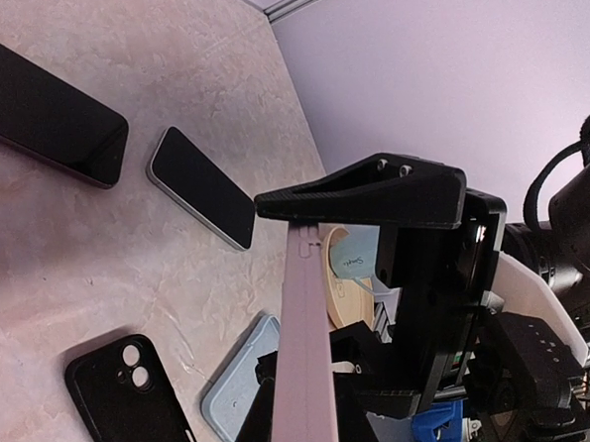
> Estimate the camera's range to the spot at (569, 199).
0.147m, roughly.
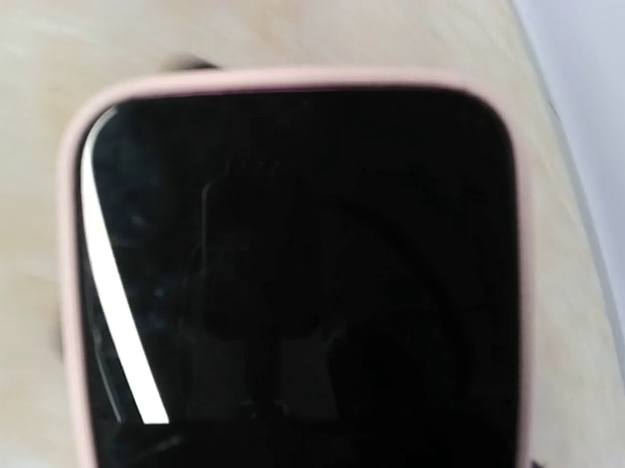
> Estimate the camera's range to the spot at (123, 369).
0.071m, roughly.
